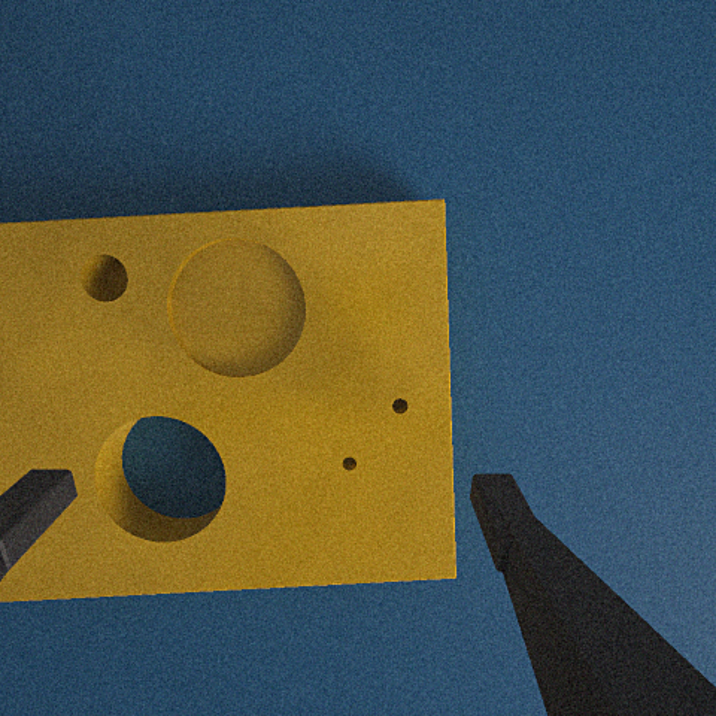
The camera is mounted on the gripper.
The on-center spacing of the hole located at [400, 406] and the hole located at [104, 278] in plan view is 4 inches.
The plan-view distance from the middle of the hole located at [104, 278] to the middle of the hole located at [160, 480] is 3 inches.
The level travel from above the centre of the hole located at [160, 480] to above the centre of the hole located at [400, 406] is 3 inches.
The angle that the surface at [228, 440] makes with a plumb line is 90 deg.
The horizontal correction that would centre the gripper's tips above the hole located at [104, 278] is 3 inches.
